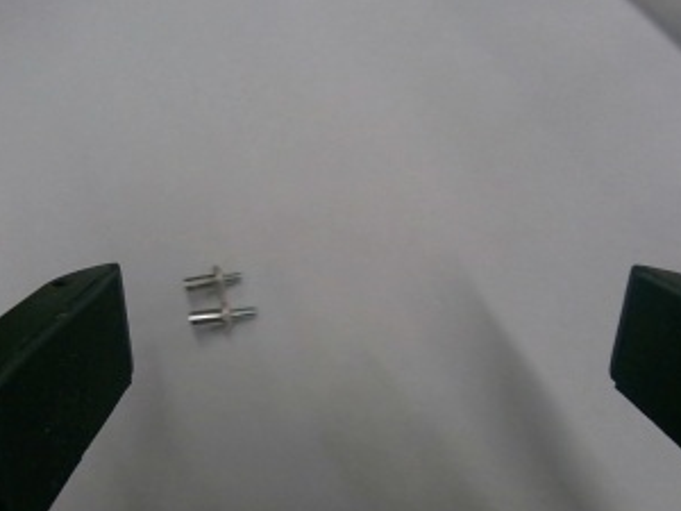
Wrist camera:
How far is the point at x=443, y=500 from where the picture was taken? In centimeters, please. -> 12 cm
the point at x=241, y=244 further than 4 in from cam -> Yes
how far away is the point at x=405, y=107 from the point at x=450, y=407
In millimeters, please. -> 96 mm
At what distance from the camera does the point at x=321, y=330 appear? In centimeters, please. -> 14 cm
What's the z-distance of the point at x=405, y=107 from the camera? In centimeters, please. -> 17 cm
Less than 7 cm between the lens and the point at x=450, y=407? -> No
